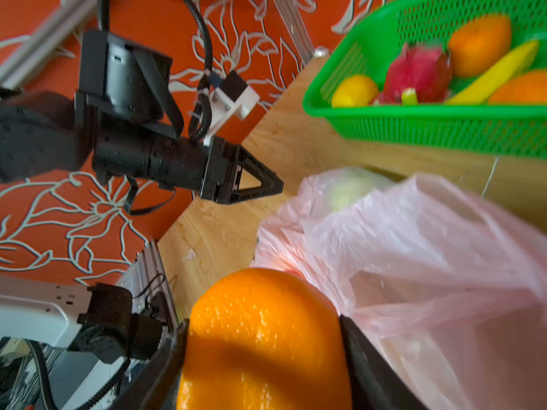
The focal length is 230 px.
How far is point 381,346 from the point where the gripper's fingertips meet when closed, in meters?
0.192

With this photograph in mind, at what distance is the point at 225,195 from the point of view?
0.829 feet

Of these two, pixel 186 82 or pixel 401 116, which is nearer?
pixel 401 116

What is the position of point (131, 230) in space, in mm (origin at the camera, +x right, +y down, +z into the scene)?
(-397, 66, 632)

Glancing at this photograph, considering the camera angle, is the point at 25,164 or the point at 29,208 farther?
the point at 29,208

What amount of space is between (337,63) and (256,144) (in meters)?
0.273

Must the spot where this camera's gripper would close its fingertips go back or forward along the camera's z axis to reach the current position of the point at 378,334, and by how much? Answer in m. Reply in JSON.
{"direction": "forward", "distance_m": 0.113}

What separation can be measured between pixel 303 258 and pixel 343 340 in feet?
0.566

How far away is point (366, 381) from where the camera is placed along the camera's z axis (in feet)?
0.241

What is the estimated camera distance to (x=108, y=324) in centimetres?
33.3

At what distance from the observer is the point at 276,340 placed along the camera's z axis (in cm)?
7.5

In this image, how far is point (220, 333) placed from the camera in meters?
0.078

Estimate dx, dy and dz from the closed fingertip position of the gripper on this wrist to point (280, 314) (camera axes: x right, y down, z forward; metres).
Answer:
(0.006, -0.014, -0.018)

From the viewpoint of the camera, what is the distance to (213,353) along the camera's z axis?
7.6 cm

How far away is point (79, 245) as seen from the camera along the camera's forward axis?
575mm

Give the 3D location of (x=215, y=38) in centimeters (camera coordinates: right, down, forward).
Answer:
(-15.3, -41.5, 59.2)

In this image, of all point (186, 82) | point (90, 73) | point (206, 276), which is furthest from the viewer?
point (186, 82)

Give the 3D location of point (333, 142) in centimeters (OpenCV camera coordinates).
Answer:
(11.7, -11.6, 45.2)

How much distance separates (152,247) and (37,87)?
1.355 feet

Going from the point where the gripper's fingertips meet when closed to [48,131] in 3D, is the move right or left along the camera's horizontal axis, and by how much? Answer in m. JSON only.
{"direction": "left", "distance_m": 0.184}

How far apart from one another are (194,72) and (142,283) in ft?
1.721

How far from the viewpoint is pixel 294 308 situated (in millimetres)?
78

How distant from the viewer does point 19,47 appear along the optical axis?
16.09 inches

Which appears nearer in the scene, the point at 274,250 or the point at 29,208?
the point at 274,250

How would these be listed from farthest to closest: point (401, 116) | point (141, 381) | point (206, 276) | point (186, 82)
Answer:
1. point (186, 82)
2. point (206, 276)
3. point (401, 116)
4. point (141, 381)

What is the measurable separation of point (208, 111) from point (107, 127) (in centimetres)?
9.7

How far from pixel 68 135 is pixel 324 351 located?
24.7 cm
